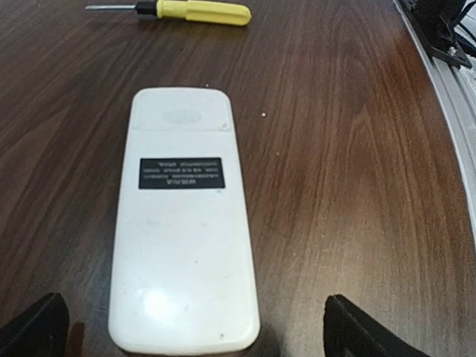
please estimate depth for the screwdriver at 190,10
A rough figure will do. 25 cm
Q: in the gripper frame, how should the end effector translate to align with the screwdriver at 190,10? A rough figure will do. left 0 cm; up 9 cm
